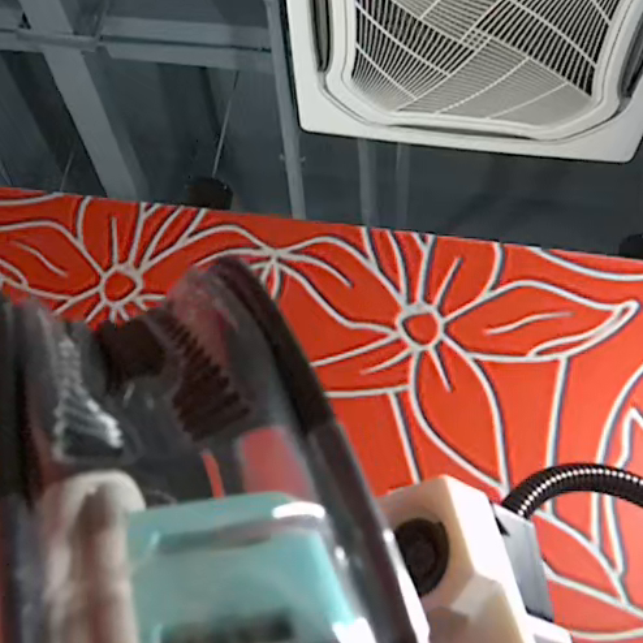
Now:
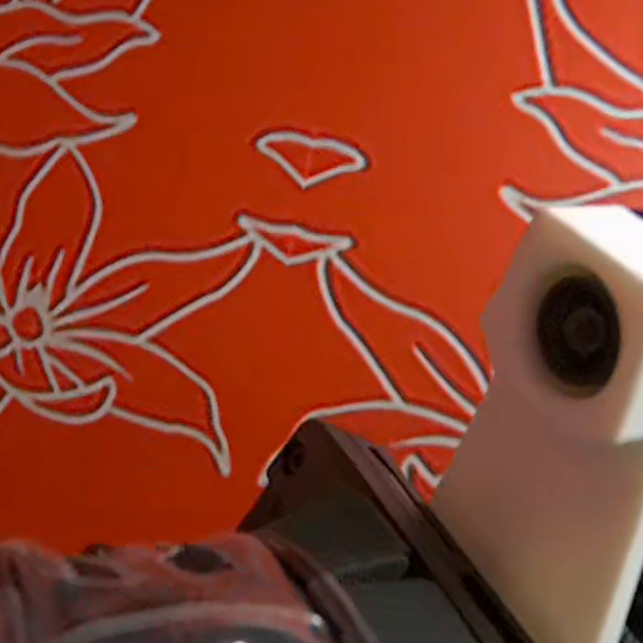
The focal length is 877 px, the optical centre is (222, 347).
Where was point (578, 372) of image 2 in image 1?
moved
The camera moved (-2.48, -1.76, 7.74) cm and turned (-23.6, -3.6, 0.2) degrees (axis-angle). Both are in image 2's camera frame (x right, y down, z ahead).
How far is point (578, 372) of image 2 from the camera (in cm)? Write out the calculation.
In image 1: it moved, so can't triangulate
Estimated depth ≈ 15.8 cm
